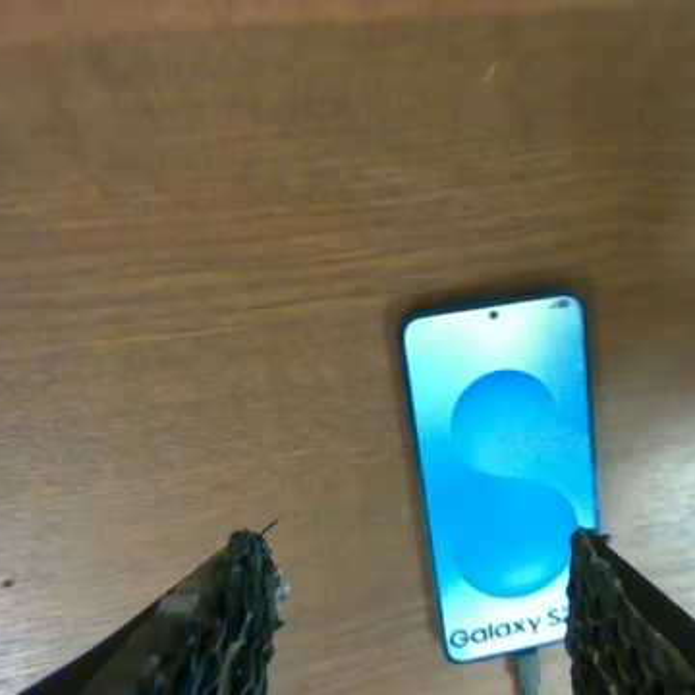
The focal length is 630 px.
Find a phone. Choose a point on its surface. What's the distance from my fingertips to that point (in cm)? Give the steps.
Where the fingertips would meet: pixel (427, 570), depth ≈ 9.5 cm
Phone: pixel (495, 354), depth ≈ 24.8 cm
Ahead = object depth - fingertip depth = 24.8 - 9.5 = 15.3 cm
Right of the fingertips ≈ 2.5 cm
Down from the fingertips ≈ -3.2 cm
Straight-line distance = sqrt(ahead^2 + right^2 + down^2) = sqrt(15.3^2 + 2.5^2 + (-3.2)^2) = 15.8 cm
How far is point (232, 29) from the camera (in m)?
0.215
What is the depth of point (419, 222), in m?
0.241
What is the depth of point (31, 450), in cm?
23.0
